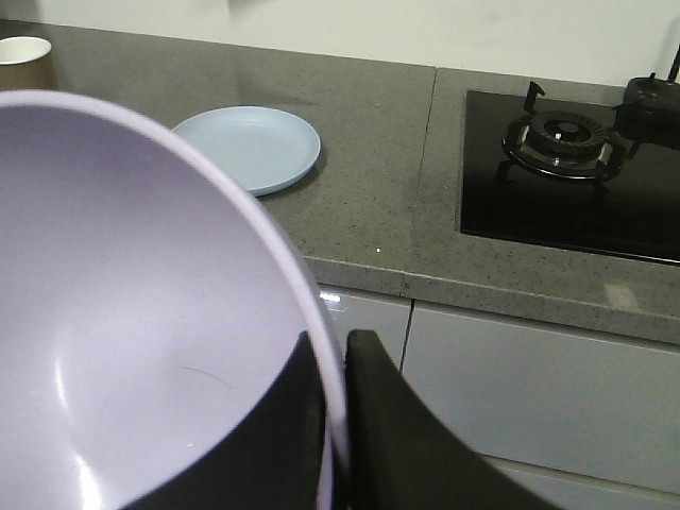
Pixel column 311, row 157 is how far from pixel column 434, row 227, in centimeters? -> Roughly 20.2cm in a straight line.
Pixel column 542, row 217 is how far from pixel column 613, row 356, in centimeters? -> Roughly 18.7cm in a straight line.
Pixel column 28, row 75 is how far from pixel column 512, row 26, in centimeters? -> Roughly 79.6cm in a straight line.
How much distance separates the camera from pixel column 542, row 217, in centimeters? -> Maybe 68.5cm.
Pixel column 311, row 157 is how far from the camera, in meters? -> Pixel column 311, row 157 sits about 0.743m away.
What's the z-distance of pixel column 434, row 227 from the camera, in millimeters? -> Depth: 669mm.
